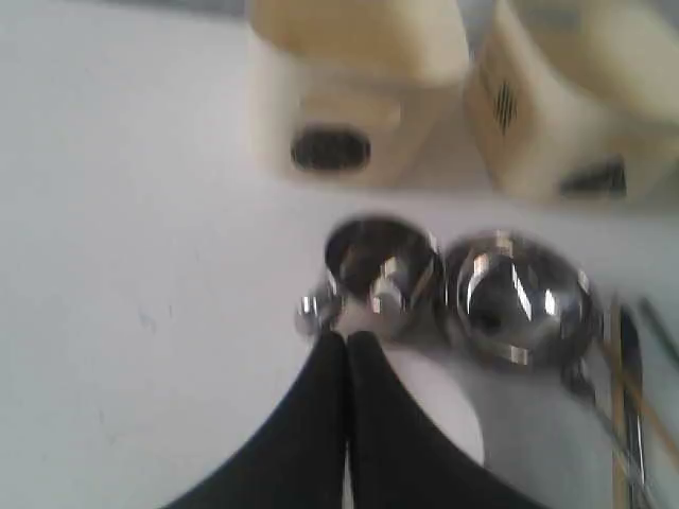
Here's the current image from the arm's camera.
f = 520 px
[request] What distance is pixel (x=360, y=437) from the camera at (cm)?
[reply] 7.7cm
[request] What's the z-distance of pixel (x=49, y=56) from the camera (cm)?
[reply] 53.5cm
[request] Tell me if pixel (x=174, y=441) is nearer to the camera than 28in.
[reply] yes
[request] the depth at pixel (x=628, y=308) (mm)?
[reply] 443mm
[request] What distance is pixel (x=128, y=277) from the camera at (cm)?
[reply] 38.8cm
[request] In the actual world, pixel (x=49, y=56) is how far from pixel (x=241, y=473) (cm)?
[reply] 58.4cm
